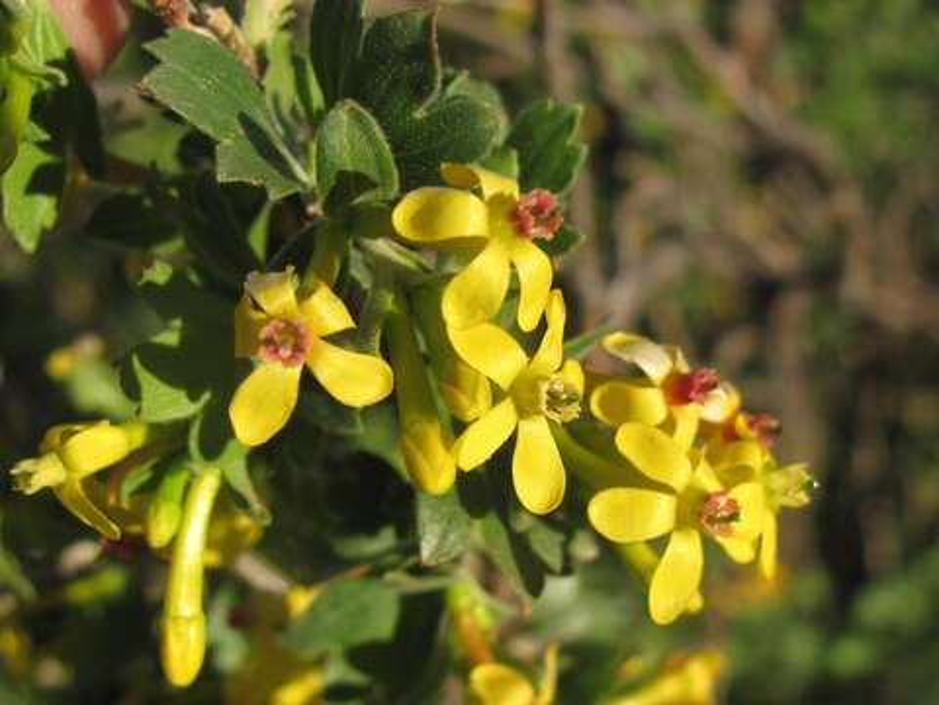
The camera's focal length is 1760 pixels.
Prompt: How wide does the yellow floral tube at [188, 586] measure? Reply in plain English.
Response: I'd say 0.3 cm.

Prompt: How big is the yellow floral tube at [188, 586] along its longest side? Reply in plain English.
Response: I'd put the yellow floral tube at [188, 586] at 1.8 cm.

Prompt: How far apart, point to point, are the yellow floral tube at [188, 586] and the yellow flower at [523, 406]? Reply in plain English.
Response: About 3.3 cm.

